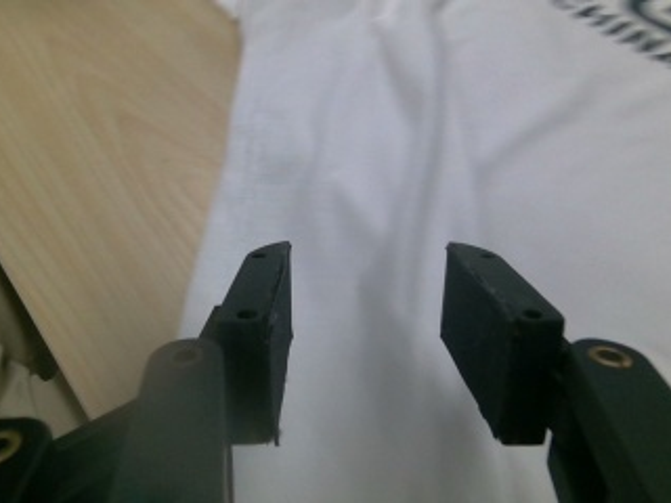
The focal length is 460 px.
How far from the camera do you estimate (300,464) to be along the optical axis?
5.32 inches

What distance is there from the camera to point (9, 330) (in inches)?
10.85

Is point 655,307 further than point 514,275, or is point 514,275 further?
point 655,307

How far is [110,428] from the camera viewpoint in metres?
0.064

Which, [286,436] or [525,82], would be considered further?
[525,82]

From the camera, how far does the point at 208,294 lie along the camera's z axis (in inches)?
6.38

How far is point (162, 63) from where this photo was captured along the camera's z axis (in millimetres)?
231

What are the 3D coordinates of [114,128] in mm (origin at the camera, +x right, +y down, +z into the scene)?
(-102, -56, 207)

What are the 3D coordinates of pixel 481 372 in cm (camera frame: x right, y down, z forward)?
(2.7, 2.2, 8.4)

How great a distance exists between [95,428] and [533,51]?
0.245 meters

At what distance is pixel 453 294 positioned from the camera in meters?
0.097

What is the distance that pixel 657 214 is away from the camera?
0.178 meters

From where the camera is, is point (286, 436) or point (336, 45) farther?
point (336, 45)

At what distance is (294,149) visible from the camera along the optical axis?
197mm

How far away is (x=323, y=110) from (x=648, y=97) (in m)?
0.150

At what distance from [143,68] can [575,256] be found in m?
0.218

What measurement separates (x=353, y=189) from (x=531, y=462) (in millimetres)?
113
